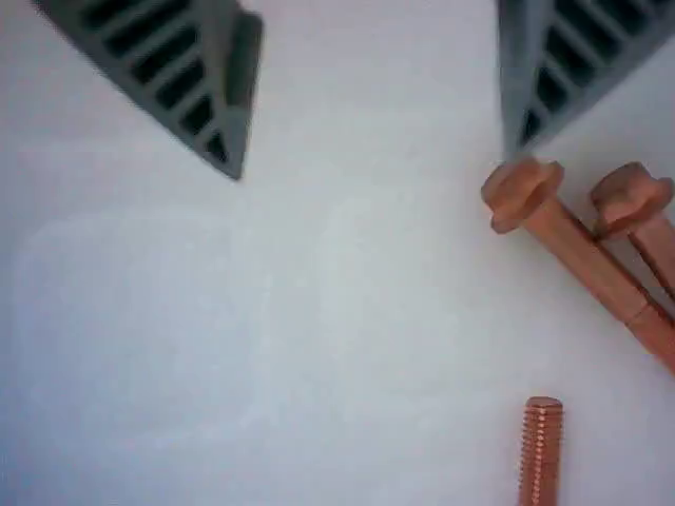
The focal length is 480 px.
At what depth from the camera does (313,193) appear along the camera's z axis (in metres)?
0.231

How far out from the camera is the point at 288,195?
0.762ft

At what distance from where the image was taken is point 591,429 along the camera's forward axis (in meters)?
0.212

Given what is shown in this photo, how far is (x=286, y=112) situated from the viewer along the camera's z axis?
0.770ft

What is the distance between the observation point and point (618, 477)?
0.210 meters

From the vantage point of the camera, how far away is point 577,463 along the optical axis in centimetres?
21.1

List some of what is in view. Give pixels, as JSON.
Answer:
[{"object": "bare white sheet", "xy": [210, 348]}]

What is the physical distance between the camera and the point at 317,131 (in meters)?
0.234

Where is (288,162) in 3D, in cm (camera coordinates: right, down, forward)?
(-1.8, -4.1, 23.3)

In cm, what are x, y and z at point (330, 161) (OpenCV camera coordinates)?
(0.2, -4.1, 23.2)

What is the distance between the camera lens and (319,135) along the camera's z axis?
233 millimetres
